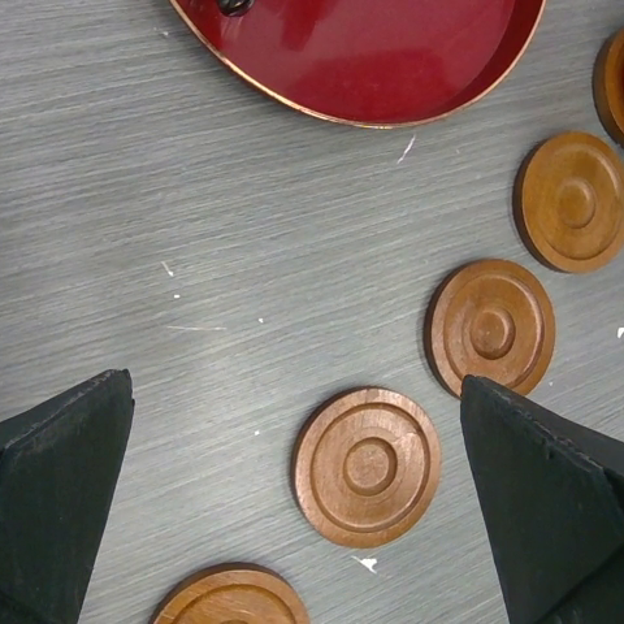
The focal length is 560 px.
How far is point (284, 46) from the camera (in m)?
0.365
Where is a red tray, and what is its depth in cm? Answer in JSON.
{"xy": [382, 64], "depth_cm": 38.7}
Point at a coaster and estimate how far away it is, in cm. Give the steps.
Pixel: (367, 460)
Edge pixels: (367, 388), (367, 547)
Apparent span = 547 − 388 = 159 px
Actual span ≈ 11.0 cm
Distance from the camera = focal length × actual span / apparent span = 560 × 11.0 / 159 = 38.7 cm
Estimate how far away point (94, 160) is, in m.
0.332
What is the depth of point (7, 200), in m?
0.317
